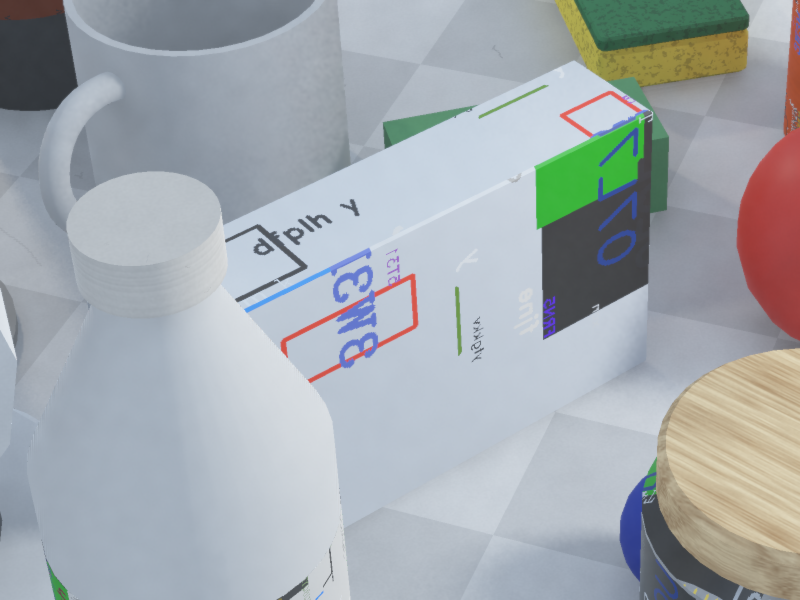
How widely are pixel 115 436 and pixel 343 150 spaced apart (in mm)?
329

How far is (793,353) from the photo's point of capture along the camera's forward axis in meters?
0.525

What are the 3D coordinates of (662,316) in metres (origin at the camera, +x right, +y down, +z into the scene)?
(0.085, 0.005, 0.700)

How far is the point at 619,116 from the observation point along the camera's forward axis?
2.036 feet

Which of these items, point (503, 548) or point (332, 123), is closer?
point (503, 548)

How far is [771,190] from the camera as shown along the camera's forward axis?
652 mm

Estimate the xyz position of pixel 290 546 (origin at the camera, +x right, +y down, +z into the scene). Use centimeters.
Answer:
(-2.3, 5.1, 44.7)

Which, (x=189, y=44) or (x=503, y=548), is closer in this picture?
(x=503, y=548)

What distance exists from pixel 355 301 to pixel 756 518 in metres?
0.146

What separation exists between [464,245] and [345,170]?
4.0cm

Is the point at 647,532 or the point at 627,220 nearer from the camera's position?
the point at 647,532

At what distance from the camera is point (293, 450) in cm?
44.4

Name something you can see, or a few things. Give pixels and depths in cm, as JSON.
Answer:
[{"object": "bottle", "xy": [179, 422], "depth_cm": 42.8}, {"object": "mug", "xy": [202, 100], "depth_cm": 69.3}]

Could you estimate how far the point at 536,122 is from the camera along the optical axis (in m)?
0.620

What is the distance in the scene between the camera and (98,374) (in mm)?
430

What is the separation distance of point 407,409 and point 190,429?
19.9cm

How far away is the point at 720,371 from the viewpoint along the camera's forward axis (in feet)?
1.709

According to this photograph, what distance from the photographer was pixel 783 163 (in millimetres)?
654
